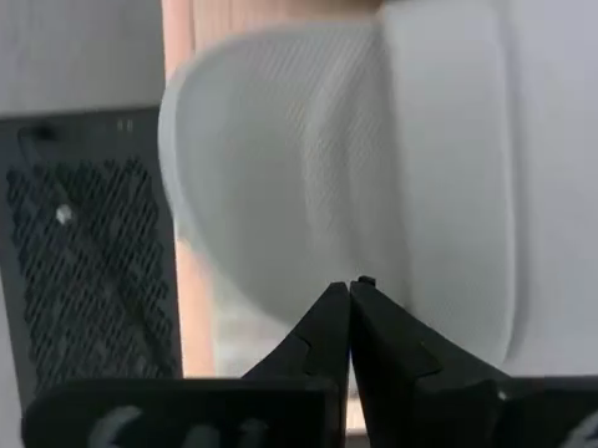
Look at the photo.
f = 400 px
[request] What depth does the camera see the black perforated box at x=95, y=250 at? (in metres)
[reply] 0.539
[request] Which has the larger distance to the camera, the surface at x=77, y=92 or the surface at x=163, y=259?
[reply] surface at x=77, y=92
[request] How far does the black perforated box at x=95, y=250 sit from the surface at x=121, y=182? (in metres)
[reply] 0.098
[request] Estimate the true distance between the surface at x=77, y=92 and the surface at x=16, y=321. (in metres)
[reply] 0.749
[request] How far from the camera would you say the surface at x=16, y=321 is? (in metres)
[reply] 0.544
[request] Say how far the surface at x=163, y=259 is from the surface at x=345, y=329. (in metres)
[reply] 0.502
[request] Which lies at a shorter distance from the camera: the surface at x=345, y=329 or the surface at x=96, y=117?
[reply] surface at x=345, y=329
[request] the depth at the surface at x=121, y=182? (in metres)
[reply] 0.533
